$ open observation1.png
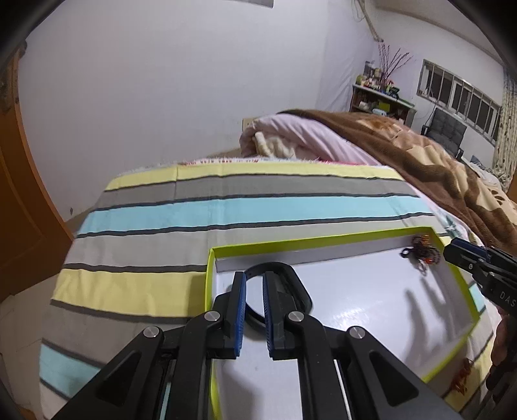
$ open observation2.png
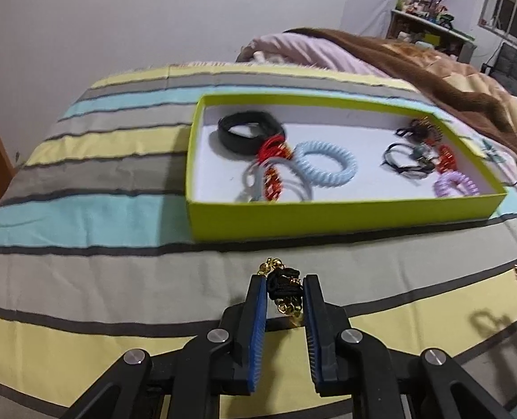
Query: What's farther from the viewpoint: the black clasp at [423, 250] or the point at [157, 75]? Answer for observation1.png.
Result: The point at [157, 75].
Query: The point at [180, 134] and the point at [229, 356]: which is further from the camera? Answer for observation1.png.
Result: The point at [180, 134].
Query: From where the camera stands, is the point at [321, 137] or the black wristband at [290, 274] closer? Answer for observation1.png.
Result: The black wristband at [290, 274].
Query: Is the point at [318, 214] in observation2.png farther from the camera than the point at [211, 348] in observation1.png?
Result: Yes.
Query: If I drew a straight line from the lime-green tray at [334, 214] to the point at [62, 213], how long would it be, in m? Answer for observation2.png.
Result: 0.199 m.
